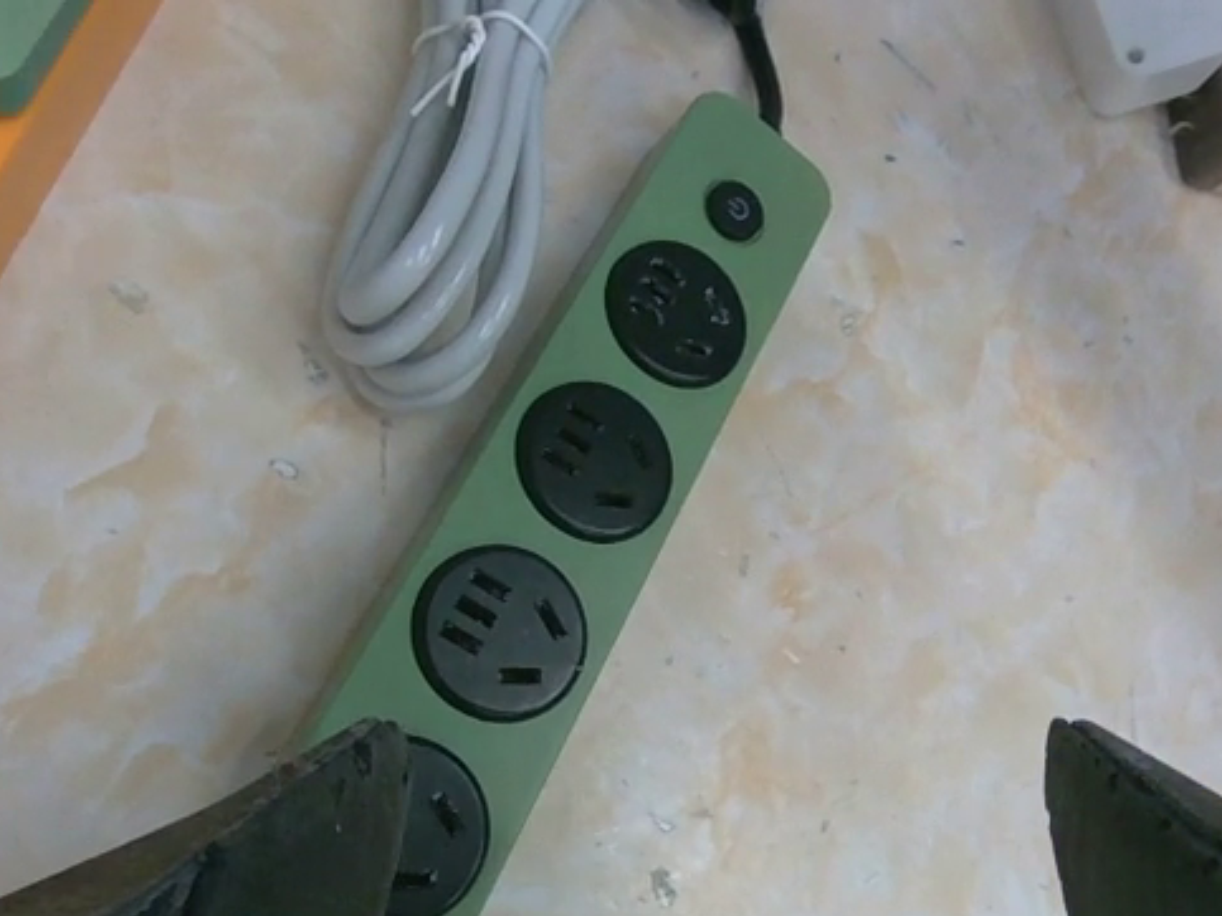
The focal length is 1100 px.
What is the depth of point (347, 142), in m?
0.258
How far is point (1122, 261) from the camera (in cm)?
39.0
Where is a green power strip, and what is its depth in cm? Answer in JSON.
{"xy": [494, 626], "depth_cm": 22.1}
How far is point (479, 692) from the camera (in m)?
0.217
